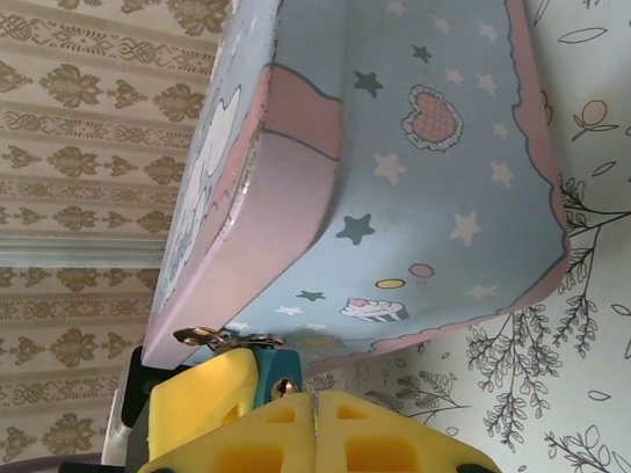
1. Next: the metal hasp seen at (219, 337) or the pastel tin seen at (422, 195), which is closer to the camera?
the pastel tin
2. Which of the two, the spot at pixel (434, 397) or the padlock seen at (278, 369), is further from the camera?
the spot at pixel (434, 397)
3. Of the spot at pixel (23, 252) and the spot at pixel (75, 106), which lies nearer to the camera?
the spot at pixel (75, 106)
